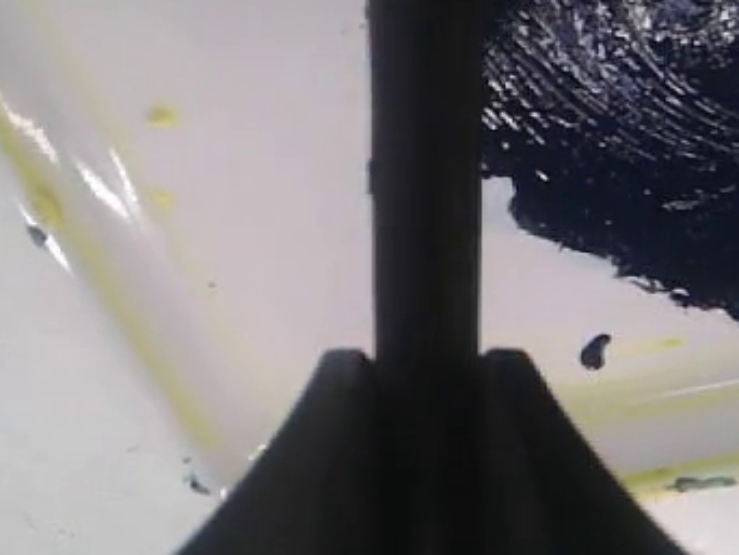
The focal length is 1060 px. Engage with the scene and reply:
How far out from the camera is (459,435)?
104 mm

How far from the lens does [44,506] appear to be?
10.01 inches

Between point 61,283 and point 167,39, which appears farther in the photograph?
point 61,283

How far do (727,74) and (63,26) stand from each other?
4.19 inches

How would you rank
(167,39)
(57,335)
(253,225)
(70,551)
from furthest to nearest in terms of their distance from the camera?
(70,551) > (57,335) > (253,225) > (167,39)

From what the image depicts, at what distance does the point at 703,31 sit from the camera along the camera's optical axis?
0.159 m

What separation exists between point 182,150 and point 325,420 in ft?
0.312

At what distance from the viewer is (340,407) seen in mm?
103

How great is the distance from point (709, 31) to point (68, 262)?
0.118 metres

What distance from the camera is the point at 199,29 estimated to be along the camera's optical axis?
16.9 cm

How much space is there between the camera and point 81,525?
0.257 m

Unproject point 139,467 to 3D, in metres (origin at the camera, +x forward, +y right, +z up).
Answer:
(0.242, -0.050, -0.041)

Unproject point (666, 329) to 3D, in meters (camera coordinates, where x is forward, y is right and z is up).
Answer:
(0.200, 0.056, -0.010)

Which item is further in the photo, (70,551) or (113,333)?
(70,551)

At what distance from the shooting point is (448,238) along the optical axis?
0.096 meters

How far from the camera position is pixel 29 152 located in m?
0.182

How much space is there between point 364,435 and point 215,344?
0.117 metres

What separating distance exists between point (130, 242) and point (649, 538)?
13.4 cm

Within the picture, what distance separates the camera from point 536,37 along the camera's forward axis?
0.163 m

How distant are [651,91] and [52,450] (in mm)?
151

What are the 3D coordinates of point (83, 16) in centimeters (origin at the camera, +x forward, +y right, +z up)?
(16.9, -4.6, 4.2)

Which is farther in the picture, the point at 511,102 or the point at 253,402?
the point at 253,402

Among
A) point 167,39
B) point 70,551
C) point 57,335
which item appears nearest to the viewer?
point 167,39
